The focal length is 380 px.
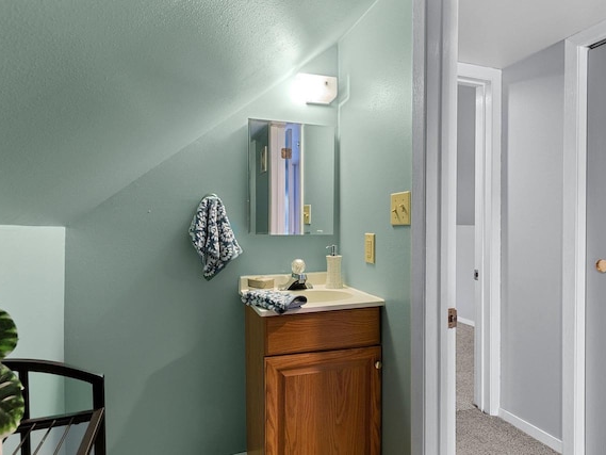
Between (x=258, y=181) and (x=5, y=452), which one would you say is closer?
(x=5, y=452)

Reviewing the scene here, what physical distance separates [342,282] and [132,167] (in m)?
1.13

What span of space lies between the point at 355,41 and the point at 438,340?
4.84 ft

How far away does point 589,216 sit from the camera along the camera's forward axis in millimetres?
1868

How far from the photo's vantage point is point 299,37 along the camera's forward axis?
3.86ft

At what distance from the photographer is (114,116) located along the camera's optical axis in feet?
2.65

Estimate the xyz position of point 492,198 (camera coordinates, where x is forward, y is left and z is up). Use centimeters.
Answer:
(233, -118, 18)

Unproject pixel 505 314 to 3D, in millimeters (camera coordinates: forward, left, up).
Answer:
(2320, -1261, -543)

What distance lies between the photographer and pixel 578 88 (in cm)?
186

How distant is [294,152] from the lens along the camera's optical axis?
2.02m

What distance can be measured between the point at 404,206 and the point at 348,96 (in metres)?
0.81

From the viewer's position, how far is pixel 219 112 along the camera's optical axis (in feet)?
5.01

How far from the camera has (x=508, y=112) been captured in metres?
2.28

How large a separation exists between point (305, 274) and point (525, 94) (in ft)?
5.46

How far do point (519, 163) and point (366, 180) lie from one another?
1.10 meters

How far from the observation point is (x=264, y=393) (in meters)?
1.52

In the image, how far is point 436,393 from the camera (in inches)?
52.6

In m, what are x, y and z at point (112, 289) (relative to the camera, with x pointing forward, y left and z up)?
(1.76, 0.88, -0.29)

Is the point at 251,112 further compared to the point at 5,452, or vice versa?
the point at 251,112

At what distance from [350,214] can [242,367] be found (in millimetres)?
962

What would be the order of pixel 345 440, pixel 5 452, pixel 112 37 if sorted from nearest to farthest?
pixel 112 37 → pixel 5 452 → pixel 345 440

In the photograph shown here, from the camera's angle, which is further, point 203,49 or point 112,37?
point 203,49

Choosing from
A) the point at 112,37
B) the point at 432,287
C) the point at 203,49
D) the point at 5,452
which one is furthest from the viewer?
the point at 432,287
